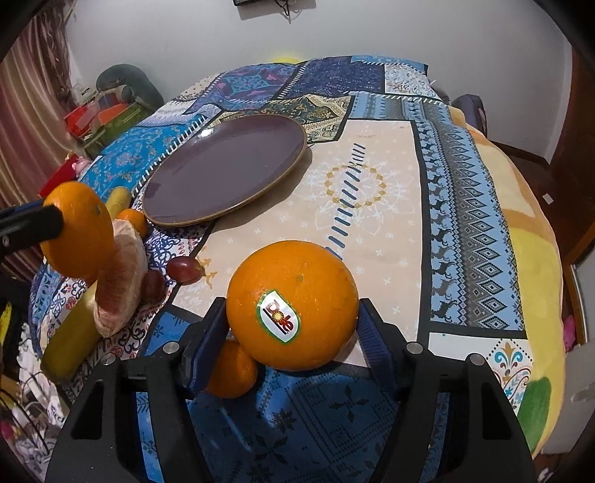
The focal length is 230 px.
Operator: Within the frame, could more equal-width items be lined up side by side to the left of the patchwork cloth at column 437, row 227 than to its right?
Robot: yes
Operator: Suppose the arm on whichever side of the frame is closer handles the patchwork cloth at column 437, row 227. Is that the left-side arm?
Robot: no
